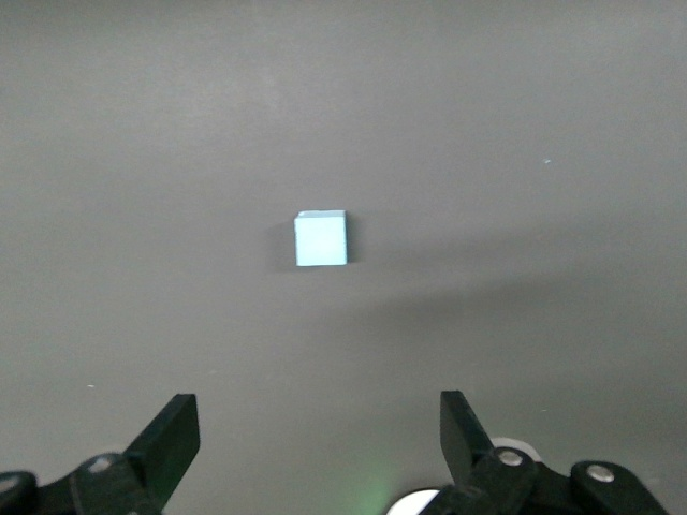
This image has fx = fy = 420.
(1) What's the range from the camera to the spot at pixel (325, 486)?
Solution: 661 mm
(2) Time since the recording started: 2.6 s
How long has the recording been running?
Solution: It has been running for 2.6 seconds.
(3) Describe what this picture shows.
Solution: A small pale blue block sits on a plain grey surface, with the two black fingers of a gripper at the bottom of the view.
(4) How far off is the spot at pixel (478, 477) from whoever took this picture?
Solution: 99 mm
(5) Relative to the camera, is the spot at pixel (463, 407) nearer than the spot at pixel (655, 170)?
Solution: yep
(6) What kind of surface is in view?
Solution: A plain, smooth grey surface
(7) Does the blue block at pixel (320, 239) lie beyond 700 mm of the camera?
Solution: nope
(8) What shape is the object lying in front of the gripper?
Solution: A cube
